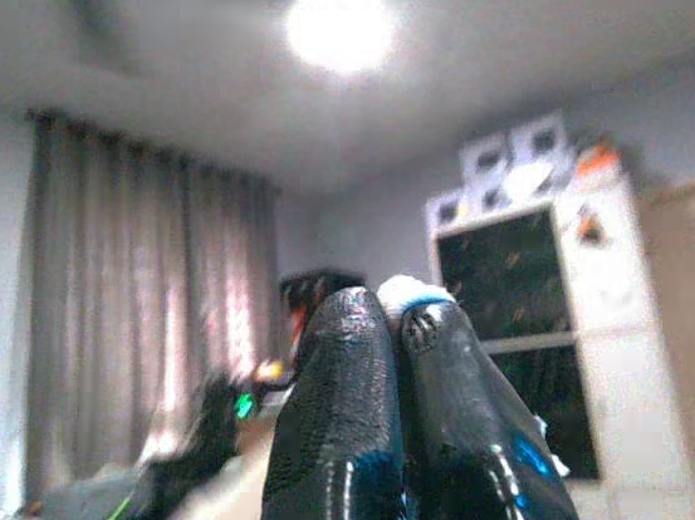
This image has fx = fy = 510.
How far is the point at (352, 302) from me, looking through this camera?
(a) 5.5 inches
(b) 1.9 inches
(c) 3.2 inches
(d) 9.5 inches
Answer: c
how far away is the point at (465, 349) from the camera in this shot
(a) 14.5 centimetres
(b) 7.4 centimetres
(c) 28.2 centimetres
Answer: b
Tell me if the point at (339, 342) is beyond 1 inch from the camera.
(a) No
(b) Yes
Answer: b
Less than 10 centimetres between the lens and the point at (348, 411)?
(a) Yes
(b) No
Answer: a
